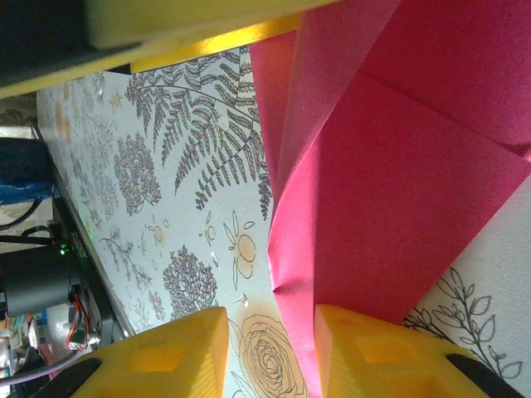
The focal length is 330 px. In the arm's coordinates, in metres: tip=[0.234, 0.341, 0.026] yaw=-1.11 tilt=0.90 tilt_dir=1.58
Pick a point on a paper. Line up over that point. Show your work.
Paper: pixel (387, 184)
Where the gripper would land: (298, 310)
Error right in the image ≈ 0.030 m
Error up in the image ≈ 0.040 m
Image right, in the arm's axes = (cos(yaw), sin(yaw)) = (cos(-1.11), sin(-1.11)) = (0.445, -0.896)
Image up, in the arm's axes = (-sin(yaw), cos(yaw)) = (0.896, 0.445)
Move = error right × image right + error up × image up = 0.030 × (0.445, -0.896) + 0.040 × (0.896, 0.445) = (0.049, -0.009) m
Goal = tip + move = (0.234, 0.341) + (0.049, -0.009) = (0.283, 0.332) m
Distance to move = √(0.049² + (-0.009)²) = 0.050 m
Lined up before the move (within 0.02 m)? 0.050 ≥ 0.02, so no
